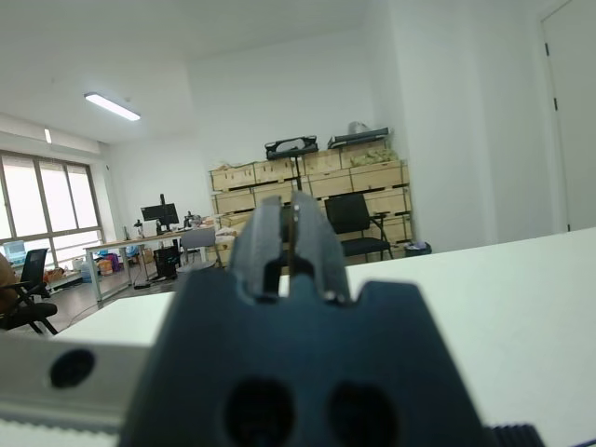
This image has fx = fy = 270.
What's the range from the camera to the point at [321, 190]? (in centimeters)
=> 351.6 cm
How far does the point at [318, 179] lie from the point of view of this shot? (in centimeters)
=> 349.7 cm
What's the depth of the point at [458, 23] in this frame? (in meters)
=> 2.715 m
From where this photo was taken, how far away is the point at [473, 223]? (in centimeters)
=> 289.1 cm
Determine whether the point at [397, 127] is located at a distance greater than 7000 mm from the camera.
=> nope
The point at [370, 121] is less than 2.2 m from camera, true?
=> nope
